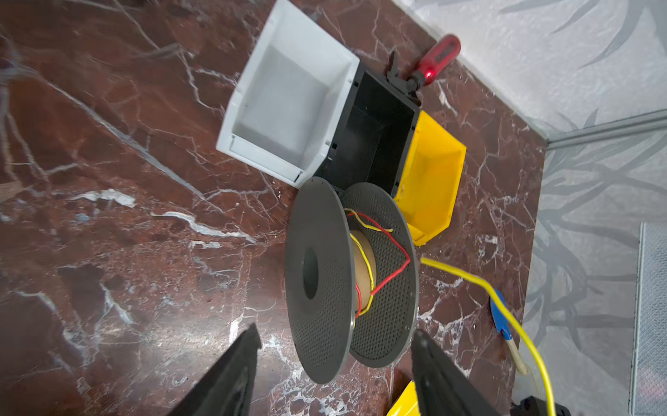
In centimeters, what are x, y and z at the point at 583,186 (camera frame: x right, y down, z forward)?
(70.1, -5.5, 67.0)

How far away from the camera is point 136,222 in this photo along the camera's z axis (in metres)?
0.285

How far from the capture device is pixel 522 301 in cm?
64.2

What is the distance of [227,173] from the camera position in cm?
32.8

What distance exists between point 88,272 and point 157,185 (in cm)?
11.1

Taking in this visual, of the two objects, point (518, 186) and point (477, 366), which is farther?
point (518, 186)

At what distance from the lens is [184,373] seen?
303 millimetres

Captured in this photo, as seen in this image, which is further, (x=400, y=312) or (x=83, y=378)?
(x=83, y=378)

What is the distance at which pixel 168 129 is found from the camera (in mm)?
299

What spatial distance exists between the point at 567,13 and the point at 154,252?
769mm

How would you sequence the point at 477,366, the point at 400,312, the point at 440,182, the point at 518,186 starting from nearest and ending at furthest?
1. the point at 400,312
2. the point at 440,182
3. the point at 477,366
4. the point at 518,186

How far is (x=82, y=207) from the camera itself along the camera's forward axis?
0.264m

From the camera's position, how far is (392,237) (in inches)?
9.28

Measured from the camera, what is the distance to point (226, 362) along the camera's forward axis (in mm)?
75

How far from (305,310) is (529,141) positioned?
2.479 ft

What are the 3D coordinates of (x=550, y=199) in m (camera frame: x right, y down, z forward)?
(0.659, -0.024, 0.729)

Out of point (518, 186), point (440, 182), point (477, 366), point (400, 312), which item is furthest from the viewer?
point (518, 186)

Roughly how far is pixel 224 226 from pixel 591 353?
85.5 centimetres

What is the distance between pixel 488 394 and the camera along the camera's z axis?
0.571 metres

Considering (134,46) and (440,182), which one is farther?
(440,182)

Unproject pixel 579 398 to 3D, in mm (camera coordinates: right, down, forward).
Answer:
(583, 423, 570)

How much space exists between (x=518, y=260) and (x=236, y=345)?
76.3cm

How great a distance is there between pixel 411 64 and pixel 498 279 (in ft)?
1.689
